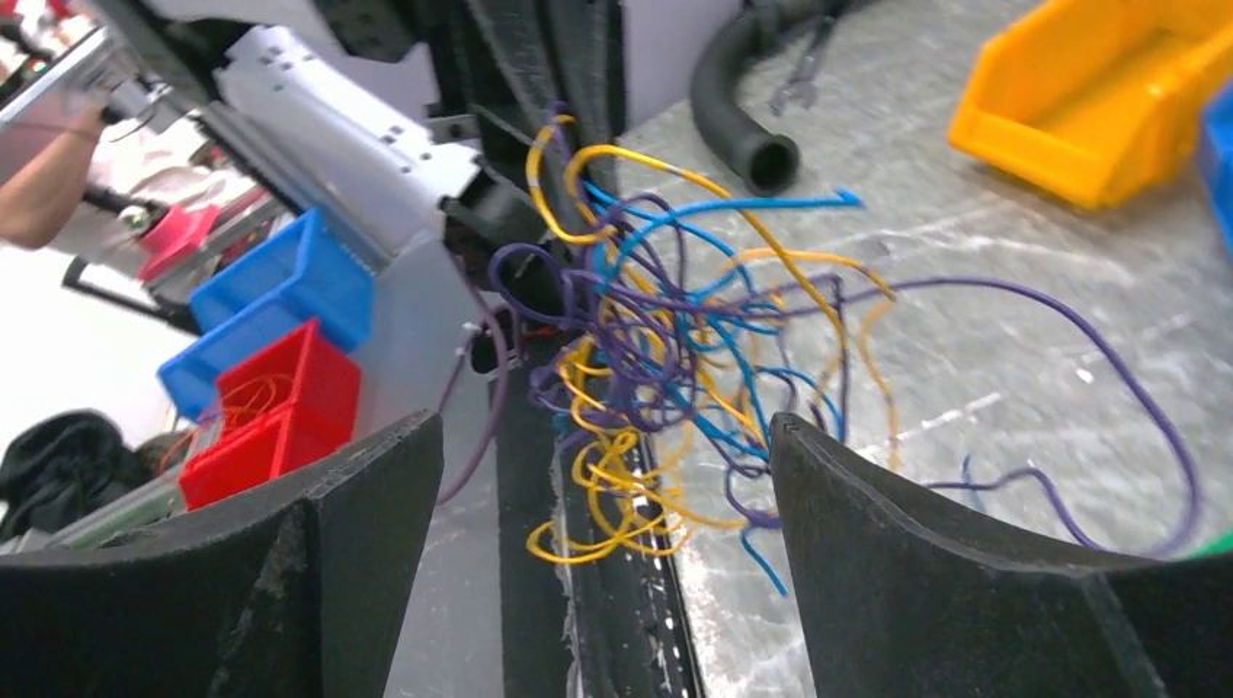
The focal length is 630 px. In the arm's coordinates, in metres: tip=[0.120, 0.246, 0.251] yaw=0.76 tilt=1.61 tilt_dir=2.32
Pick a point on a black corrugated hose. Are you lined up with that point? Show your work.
Black corrugated hose: at (759, 153)
Going straight down, the gripper lands at: (838, 681)
Gap right in the image ≈ 0.030 m (as if seen from straight overhead; perspective puts the point's pixel left of the landing spot)
Gap up in the image ≈ 0.394 m
Image right, in the arm's axes = (cos(yaw), sin(yaw)) = (cos(0.76), sin(0.76)) = (0.725, 0.689)
Image up, in the arm's axes = (-sin(yaw), cos(yaw)) = (-0.689, 0.725)
Move = gap right × image right + gap up × image up = 0.030 × (0.725, 0.689) + 0.394 × (-0.689, 0.725) = (-0.250, 0.306) m
New position = tip + move = (0.120, 0.246) + (-0.250, 0.306) = (-0.130, 0.552) m
Distance to move = √((-0.250)² + 0.306²) = 0.395 m
Lined up (within 0.02 m)? 0.395 ≥ 0.02, so no
